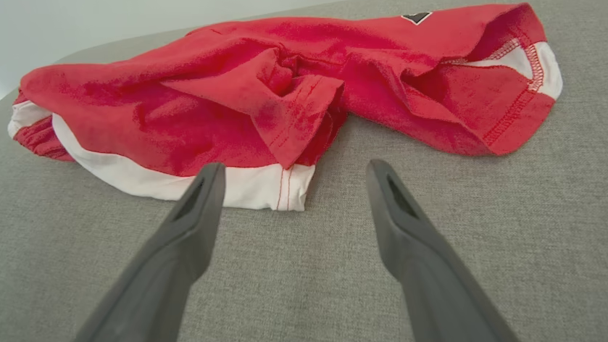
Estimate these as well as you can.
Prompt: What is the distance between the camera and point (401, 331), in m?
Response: 0.15m.

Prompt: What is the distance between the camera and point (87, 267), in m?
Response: 0.22m.

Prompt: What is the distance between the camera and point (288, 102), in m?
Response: 0.18m.

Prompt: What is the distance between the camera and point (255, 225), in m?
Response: 0.20m.

